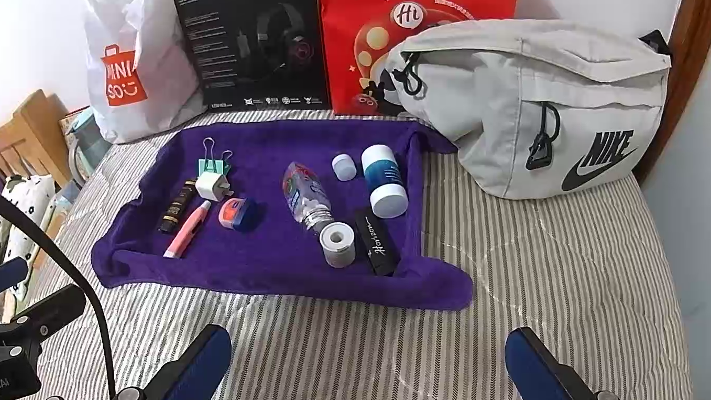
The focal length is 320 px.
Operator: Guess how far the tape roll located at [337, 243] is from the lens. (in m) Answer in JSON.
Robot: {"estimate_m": 0.274}
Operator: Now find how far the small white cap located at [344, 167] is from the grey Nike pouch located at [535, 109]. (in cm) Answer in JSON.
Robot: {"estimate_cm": 20.5}
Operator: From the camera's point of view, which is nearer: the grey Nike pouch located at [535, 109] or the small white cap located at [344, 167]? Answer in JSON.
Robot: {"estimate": "grey Nike pouch"}
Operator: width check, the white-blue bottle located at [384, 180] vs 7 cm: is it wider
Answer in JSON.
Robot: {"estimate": false}
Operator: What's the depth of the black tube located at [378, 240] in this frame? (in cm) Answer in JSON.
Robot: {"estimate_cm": 29.5}
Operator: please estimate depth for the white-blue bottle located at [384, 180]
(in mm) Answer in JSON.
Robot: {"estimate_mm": 306}
